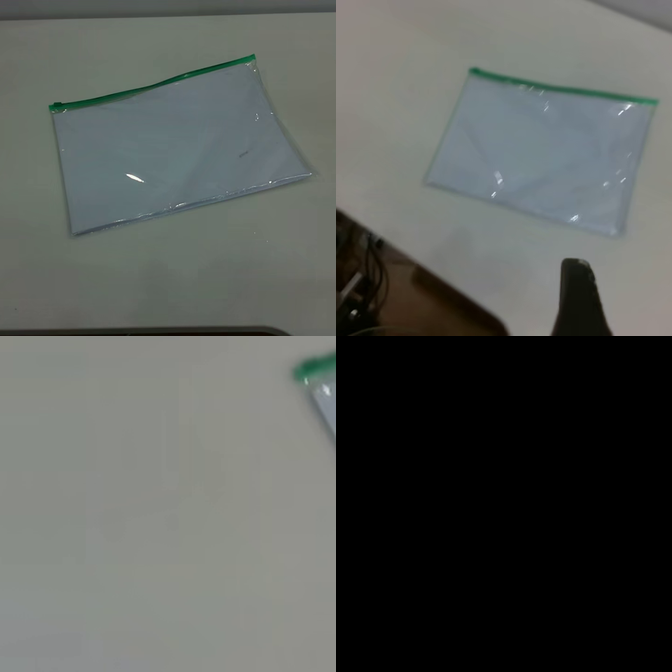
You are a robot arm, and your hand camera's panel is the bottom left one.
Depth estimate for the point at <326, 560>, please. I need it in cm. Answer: 62.5 cm
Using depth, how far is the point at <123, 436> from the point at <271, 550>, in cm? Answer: 13.4 cm
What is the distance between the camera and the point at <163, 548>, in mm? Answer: 625 mm
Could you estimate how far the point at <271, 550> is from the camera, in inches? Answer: 24.7 in
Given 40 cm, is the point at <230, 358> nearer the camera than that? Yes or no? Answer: no
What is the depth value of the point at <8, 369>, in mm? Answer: 661 mm
